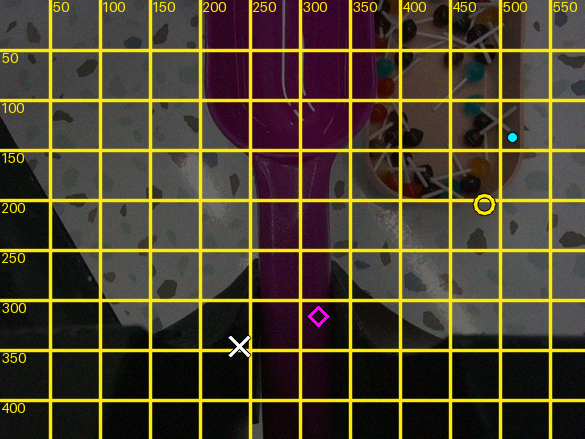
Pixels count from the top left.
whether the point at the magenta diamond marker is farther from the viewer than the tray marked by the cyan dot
nope
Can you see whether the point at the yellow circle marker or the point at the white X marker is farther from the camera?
point at the yellow circle marker
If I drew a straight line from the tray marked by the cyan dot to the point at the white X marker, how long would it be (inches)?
9.4
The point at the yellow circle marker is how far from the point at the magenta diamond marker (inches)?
8.5
